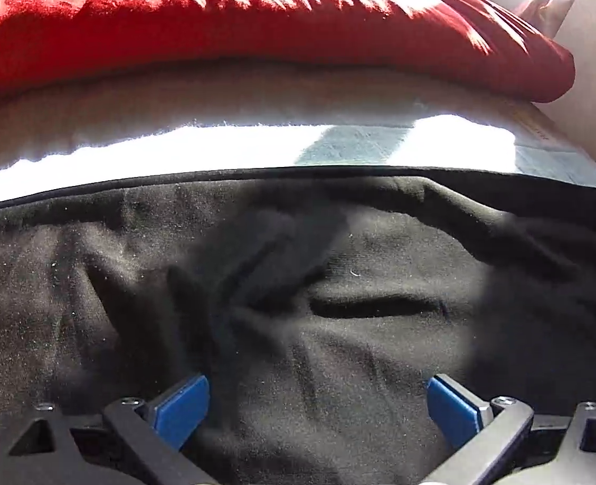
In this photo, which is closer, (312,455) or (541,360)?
(312,455)

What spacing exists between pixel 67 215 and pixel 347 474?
0.192 meters

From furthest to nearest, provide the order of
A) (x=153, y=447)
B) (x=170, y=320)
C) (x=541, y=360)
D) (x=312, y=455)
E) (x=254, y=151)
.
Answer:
1. (x=254, y=151)
2. (x=541, y=360)
3. (x=170, y=320)
4. (x=312, y=455)
5. (x=153, y=447)

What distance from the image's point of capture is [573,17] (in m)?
1.208

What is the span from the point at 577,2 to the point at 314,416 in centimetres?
196.0

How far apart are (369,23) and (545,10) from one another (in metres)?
1.628

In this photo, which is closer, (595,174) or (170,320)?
(170,320)

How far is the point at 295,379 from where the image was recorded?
16.1 cm

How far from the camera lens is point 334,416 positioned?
0.497 ft

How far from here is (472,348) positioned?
0.191 m

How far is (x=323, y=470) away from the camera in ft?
0.433

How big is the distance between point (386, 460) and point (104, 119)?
293 mm

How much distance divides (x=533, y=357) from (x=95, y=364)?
230 mm

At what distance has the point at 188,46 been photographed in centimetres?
33.4

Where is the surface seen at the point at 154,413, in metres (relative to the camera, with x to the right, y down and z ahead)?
(-0.039, 0.045, 0.094)

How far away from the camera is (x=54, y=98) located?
278 millimetres

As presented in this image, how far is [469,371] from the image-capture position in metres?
0.180

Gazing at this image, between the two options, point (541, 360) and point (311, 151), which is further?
point (311, 151)

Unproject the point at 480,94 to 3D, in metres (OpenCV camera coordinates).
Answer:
(0.293, -0.250, 0.564)

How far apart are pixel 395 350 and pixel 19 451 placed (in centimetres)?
16.4

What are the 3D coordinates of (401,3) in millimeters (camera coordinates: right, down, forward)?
(127, -315, 431)

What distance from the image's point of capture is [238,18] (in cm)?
33.9

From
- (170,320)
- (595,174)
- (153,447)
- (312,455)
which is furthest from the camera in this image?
(595,174)
